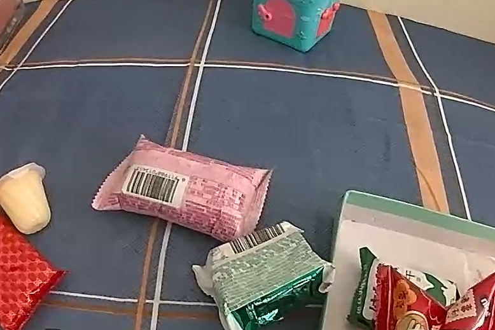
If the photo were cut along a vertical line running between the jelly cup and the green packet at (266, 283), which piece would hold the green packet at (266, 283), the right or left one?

Right

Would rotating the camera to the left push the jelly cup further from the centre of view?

No

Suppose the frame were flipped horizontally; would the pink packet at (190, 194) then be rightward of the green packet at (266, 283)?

Yes

